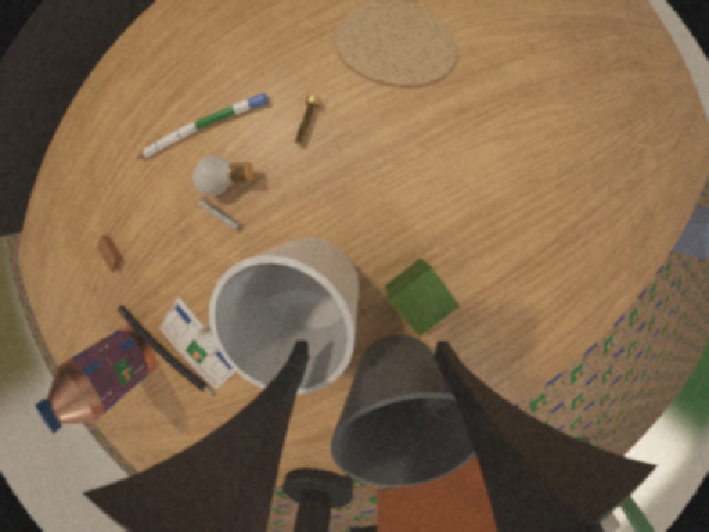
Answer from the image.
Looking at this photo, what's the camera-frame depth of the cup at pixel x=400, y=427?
16.6 cm
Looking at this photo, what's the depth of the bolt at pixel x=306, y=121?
15.4 cm
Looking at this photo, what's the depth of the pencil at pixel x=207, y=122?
15.4 cm
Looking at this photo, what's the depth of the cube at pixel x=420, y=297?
15.0 cm
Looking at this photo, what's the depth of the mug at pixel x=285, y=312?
18.6 cm
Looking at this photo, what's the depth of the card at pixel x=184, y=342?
20.2 cm
